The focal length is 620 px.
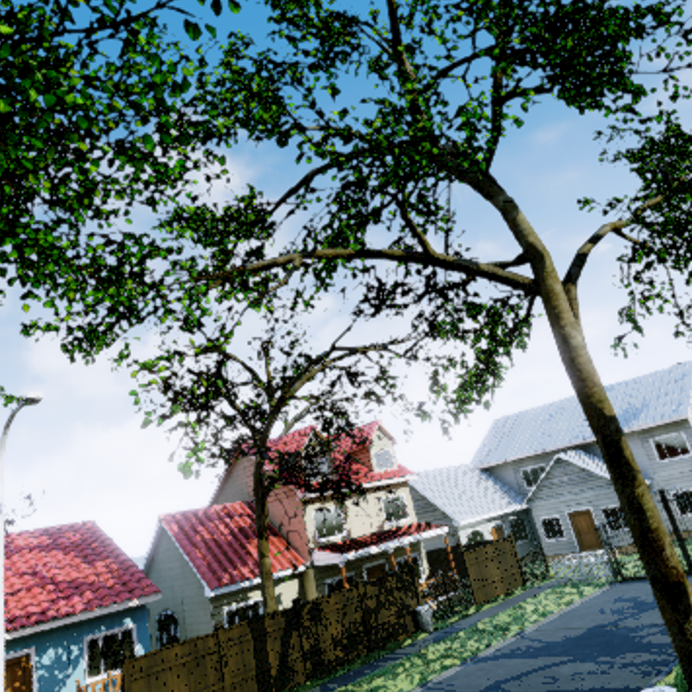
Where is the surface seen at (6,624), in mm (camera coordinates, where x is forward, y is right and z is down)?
(21453, -11066, 8784)

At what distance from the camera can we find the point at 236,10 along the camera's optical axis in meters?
4.62

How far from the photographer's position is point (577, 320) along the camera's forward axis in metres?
18.1

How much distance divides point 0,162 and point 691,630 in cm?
1707

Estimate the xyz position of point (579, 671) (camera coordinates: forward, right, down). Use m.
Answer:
(19.30, 6.40, 8.72)

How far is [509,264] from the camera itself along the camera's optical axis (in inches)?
754

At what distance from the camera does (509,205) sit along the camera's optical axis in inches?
722

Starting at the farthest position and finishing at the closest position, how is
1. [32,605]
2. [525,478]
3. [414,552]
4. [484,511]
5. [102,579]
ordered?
1. [525,478]
2. [484,511]
3. [414,552]
4. [102,579]
5. [32,605]

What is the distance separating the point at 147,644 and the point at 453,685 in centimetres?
1153

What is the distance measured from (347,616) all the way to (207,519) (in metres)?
8.75

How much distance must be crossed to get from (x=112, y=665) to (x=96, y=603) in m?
2.30

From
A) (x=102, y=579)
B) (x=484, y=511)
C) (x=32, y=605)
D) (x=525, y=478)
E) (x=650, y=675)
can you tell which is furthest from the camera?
(x=525, y=478)

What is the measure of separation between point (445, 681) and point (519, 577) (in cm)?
1469

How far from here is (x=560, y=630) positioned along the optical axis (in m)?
24.6

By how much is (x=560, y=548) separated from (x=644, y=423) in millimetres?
8971

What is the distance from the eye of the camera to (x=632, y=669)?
18516 millimetres

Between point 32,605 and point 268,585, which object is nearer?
point 32,605

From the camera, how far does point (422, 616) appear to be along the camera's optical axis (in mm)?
28229

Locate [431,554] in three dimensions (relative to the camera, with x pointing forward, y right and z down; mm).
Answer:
(38856, 4831, 11600)

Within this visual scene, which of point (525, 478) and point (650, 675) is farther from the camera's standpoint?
point (525, 478)

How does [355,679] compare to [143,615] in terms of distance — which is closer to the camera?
[355,679]

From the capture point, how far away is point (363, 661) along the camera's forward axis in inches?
995

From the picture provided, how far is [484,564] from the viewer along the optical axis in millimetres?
33078
